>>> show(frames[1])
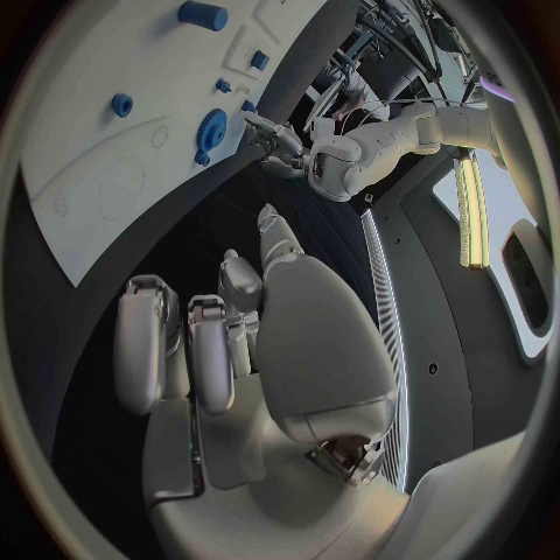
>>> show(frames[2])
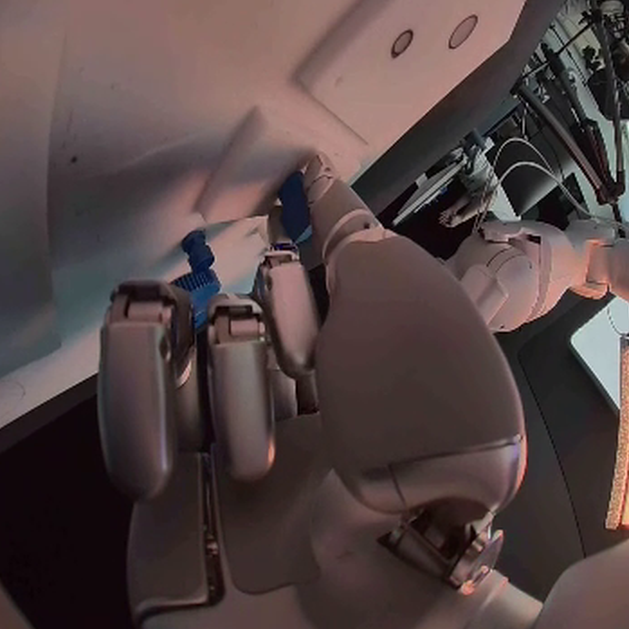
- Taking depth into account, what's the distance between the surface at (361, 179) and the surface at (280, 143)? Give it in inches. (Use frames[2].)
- 6.6 inches
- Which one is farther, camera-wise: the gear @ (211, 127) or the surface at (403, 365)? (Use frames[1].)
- The surface at (403, 365)
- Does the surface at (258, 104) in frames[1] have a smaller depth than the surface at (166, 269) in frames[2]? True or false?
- False
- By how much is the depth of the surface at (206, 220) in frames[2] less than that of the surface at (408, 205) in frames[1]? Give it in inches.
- 62.5 inches
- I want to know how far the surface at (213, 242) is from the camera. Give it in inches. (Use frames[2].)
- 5.7 inches
